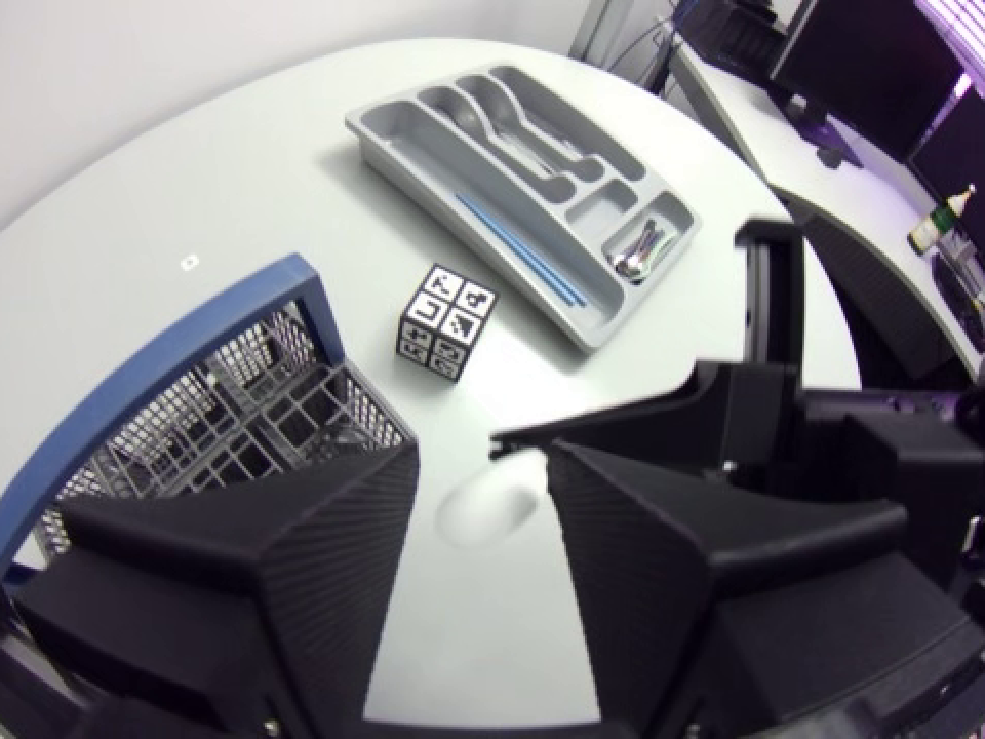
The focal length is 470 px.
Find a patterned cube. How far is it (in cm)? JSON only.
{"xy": [446, 317], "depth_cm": 35.2}
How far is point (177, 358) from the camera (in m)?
0.135
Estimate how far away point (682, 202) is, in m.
0.543
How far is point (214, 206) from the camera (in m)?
0.425
